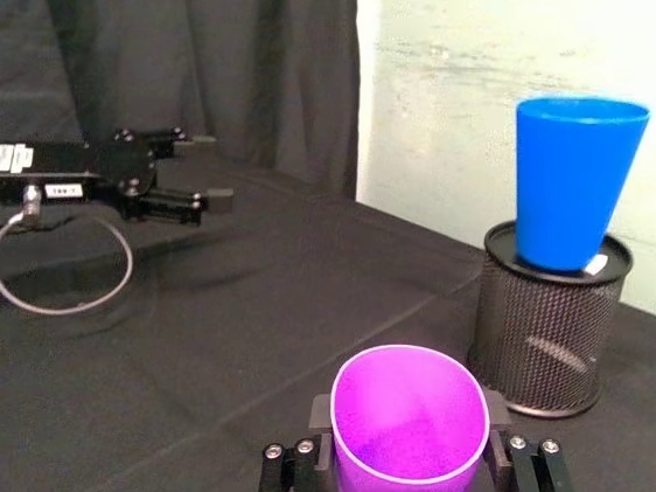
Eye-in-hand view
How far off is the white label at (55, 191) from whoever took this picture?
Approx. 31.4 centimeters.

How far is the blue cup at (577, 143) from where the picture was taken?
Approx. 20.8 centimeters.

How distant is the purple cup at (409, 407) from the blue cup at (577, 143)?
Approx. 13.9 centimeters.

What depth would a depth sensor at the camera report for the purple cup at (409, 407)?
Approx. 17.1 centimeters.

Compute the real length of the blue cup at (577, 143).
Approx. 9.4 centimeters.

